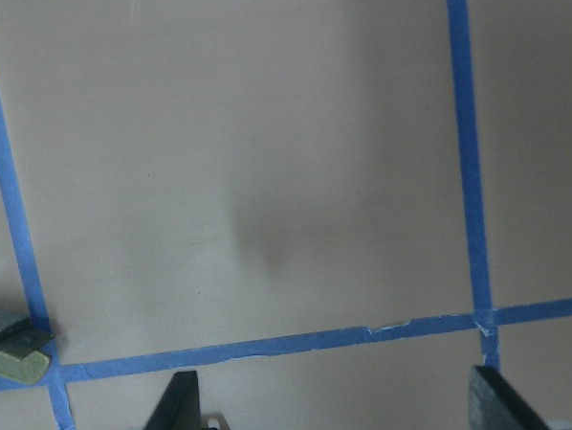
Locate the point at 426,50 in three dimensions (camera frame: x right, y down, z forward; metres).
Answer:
(0.070, -0.082, 0.221)

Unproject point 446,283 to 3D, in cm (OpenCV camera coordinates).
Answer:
(8.5, 3.7, 23.4)

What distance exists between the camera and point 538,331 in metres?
0.235

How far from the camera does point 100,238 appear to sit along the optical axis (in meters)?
0.238

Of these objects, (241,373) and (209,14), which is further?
(241,373)

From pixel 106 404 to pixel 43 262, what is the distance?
86 mm

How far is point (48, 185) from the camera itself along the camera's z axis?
0.772 ft

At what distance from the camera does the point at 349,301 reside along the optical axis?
9.31 inches

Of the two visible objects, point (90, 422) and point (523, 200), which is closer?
point (523, 200)

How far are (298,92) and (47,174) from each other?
0.138m

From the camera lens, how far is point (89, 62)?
227 mm

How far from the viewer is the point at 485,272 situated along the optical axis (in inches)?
9.14

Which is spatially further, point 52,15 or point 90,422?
point 90,422

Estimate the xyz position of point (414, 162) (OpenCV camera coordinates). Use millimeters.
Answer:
(66, -27, 227)

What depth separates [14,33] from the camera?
0.744 ft

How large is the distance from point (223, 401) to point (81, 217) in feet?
0.413

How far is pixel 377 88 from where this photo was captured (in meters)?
0.224

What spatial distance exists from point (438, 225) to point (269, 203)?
0.089 meters

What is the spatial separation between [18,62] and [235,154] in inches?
4.69

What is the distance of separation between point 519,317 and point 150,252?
0.658 feet

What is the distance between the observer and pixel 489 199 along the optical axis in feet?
0.748
